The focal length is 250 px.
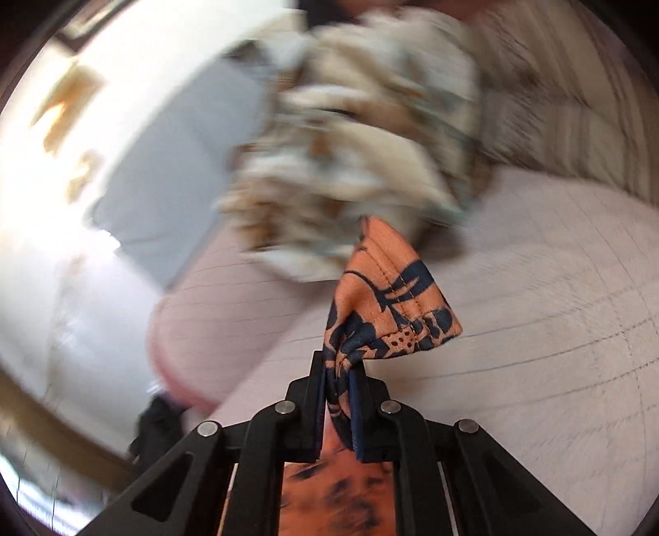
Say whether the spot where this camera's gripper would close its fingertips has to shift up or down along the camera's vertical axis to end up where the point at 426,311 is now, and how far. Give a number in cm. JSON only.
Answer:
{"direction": "up", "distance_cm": 2.6}

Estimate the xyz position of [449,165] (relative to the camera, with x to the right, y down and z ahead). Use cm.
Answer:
(12.7, -13.3, 23.2)

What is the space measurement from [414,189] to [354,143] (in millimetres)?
75

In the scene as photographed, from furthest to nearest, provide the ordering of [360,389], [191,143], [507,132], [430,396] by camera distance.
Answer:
[191,143]
[507,132]
[430,396]
[360,389]

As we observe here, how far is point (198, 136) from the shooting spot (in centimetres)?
43.3

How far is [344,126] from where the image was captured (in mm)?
215

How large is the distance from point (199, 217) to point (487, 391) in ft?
1.904

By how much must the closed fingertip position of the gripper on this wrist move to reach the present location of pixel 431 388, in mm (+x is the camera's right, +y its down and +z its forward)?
(84, 51, 66)

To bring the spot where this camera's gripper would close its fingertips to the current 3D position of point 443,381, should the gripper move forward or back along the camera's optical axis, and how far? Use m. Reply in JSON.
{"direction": "forward", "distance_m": 0.063}

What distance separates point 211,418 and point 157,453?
194 millimetres

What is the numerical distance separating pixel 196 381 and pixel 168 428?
16.1 centimetres

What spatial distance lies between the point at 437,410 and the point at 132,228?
0.680m

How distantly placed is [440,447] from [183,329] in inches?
20.00

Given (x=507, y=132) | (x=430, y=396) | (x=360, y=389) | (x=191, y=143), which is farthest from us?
(x=191, y=143)

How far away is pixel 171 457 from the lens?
47 mm

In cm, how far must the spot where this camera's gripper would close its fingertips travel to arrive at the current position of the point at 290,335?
31.1

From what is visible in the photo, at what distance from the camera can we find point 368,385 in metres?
0.091

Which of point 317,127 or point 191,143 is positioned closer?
point 317,127

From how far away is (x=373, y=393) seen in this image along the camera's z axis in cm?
8.7

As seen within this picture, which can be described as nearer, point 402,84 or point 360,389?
point 360,389

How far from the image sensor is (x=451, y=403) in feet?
0.570

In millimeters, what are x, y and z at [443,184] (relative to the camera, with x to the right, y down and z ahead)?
(98, -93, 199)

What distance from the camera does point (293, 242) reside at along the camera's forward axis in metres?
0.360

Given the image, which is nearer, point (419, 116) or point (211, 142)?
point (419, 116)

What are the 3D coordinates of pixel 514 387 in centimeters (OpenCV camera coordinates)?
(13.6, 7.5, 14.4)

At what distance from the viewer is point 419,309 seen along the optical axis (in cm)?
11.0

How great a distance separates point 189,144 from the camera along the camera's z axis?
43.3cm
